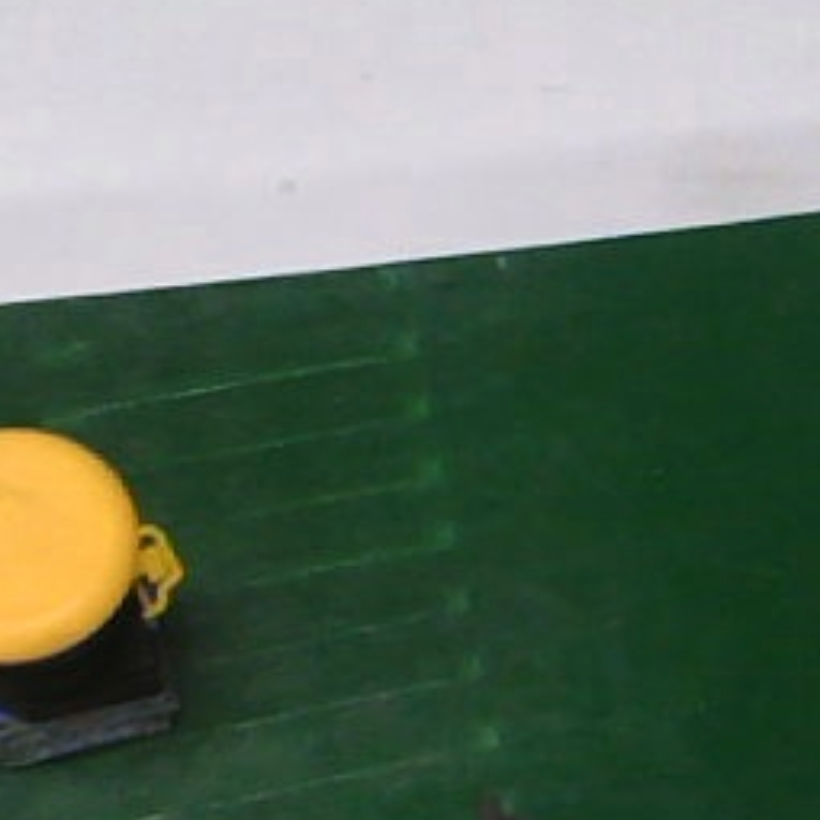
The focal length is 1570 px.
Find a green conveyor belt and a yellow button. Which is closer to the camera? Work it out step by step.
Green conveyor belt: at (667, 538), depth ≈ 32.9 cm
Yellow button: at (8, 538), depth ≈ 23.6 cm
Comparison: 23.6 < 32.9
Closer to the camera: yellow button
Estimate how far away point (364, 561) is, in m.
0.321
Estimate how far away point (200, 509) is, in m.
0.322
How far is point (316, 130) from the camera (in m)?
0.439
